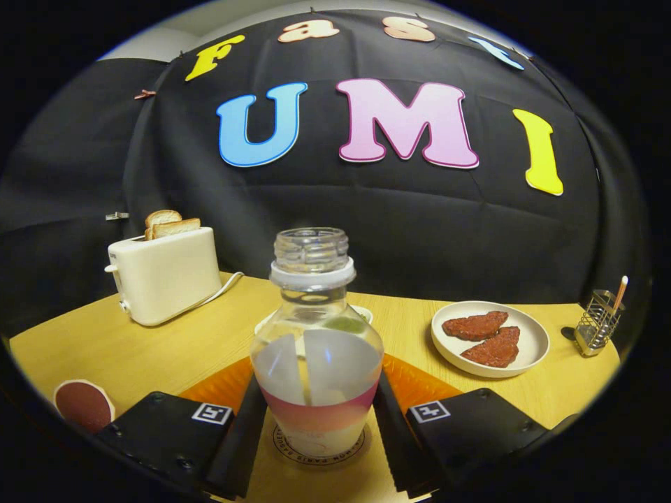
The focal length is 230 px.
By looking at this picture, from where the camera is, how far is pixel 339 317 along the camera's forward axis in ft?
0.298

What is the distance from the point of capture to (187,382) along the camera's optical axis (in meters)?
0.182

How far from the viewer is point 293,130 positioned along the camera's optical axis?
519mm

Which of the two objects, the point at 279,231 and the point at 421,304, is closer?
the point at 421,304

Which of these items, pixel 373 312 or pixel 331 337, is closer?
pixel 331 337

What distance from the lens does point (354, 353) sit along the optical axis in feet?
0.277

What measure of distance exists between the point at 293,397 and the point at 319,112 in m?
0.641

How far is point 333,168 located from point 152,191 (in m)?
0.755

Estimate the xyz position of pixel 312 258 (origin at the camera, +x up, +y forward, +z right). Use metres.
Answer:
(-0.003, 0.082, -0.008)

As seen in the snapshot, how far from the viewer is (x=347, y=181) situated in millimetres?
520

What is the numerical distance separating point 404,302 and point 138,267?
0.478 m

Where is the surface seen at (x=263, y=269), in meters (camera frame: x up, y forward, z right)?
(-0.057, 0.624, -0.204)

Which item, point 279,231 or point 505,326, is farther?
point 279,231

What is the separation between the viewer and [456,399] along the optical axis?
0.216ft

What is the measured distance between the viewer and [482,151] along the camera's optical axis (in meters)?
0.426

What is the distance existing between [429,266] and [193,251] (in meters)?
0.512

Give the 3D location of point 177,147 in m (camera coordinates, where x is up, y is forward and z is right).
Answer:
(0.455, 0.611, -0.570)

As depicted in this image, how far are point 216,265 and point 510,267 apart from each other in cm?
70.8

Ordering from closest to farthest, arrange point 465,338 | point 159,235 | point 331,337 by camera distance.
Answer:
point 331,337 < point 465,338 < point 159,235

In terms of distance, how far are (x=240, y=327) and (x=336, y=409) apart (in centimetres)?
29.9

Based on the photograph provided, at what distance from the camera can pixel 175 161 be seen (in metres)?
0.627

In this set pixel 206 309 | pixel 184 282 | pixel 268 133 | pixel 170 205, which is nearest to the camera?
pixel 184 282

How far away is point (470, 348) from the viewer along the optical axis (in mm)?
238
